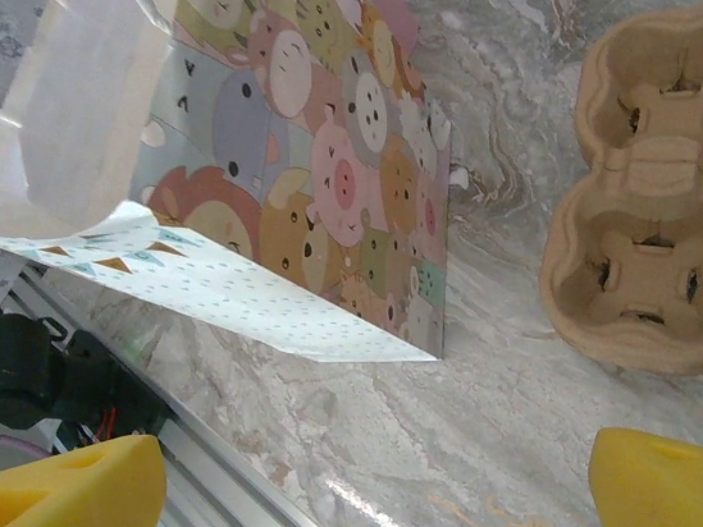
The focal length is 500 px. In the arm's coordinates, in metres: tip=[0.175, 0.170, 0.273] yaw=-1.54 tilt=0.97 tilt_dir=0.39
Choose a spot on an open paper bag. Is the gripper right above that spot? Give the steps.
Open paper bag: pixel (306, 125)
Going straight down, the gripper lands at: (578, 483)
Offset right in the image ≈ -0.066 m
Offset up in the image ≈ 0.153 m
Image right, in the arm's axes = (cos(yaw), sin(yaw)) = (cos(-1.54), sin(-1.54)) = (0.031, -1.000)
Image up, in the arm's axes = (-sin(yaw), cos(yaw)) = (1.000, 0.031)
Move = offset right · image right + offset up · image up = -0.066 · (0.031, -1.000) + 0.153 · (1.000, 0.031) = (0.151, 0.071) m
Goal = tip + move = (0.175, 0.170) + (0.151, 0.071) = (0.326, 0.241) m
Distance to move = √(0.151² + 0.071²) = 0.167 m
Lined up (within 0.02 m)? 0.167 ≥ 0.02, so no
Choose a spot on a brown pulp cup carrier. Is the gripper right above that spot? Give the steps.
Brown pulp cup carrier: pixel (658, 202)
Going straight down, the gripper lands at: (578, 483)
Offset right in the image ≈ 0.076 m
Offset up in the image ≈ 0.138 m
Image right, in the arm's axes = (cos(yaw), sin(yaw)) = (cos(-1.54), sin(-1.54)) = (0.031, -1.000)
Image up, in the arm's axes = (-sin(yaw), cos(yaw)) = (1.000, 0.031)
Move = offset right · image right + offset up · image up = 0.076 · (0.031, -1.000) + 0.138 · (1.000, 0.031) = (0.140, -0.072) m
Goal = tip + move = (0.175, 0.170) + (0.140, -0.072) = (0.315, 0.098) m
Distance to move = √(0.140² + (-0.072)²) = 0.157 m
Lined up (within 0.02 m)? 0.157 ≥ 0.02, so no
